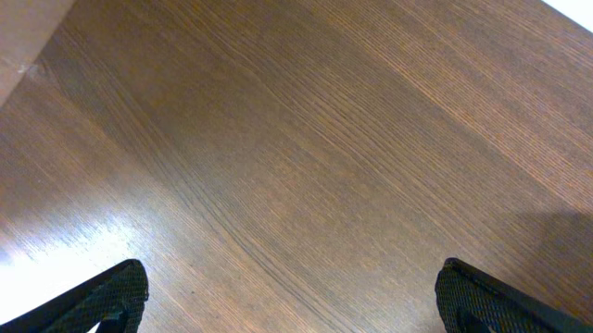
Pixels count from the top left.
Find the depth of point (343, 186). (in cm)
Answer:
Depth: 33.9 cm.
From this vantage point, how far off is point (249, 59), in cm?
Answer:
That's 36.0 cm.
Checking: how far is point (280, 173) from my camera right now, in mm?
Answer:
Around 350 mm.
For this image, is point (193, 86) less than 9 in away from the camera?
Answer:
no
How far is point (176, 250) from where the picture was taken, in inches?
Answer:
Looks like 14.4 in.
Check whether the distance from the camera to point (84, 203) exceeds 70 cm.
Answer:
no
